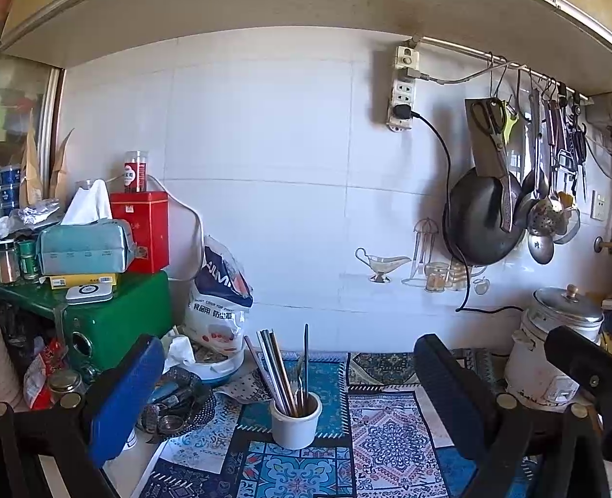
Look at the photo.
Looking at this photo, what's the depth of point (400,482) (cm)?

About 39.3 cm

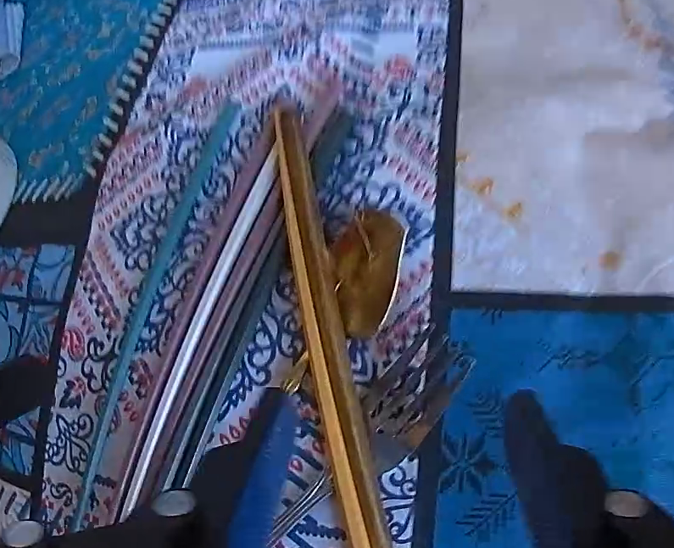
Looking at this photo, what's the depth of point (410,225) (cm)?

About 19.3 cm

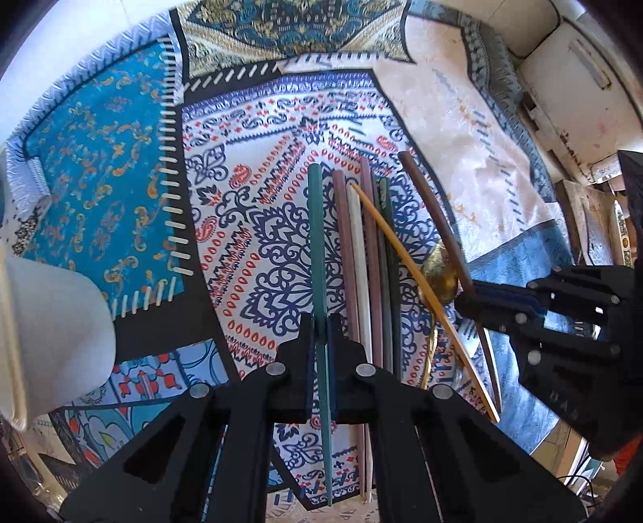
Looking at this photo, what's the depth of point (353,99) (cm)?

About 16.8 cm

